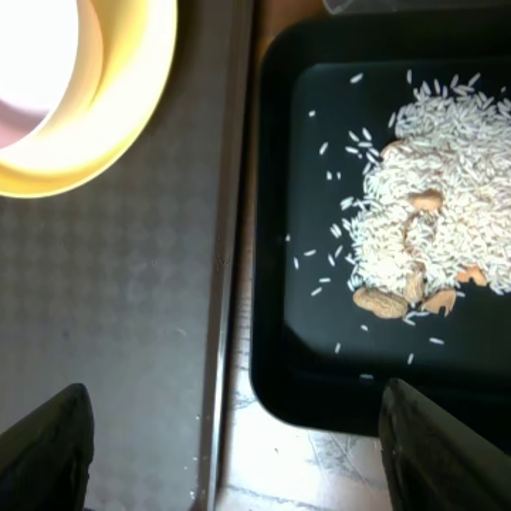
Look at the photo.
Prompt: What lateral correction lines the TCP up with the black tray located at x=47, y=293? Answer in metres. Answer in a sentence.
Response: My estimate is 0.12 m left.

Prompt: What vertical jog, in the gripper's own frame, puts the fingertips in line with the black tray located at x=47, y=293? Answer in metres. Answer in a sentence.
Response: Move the gripper 0.07 m down.

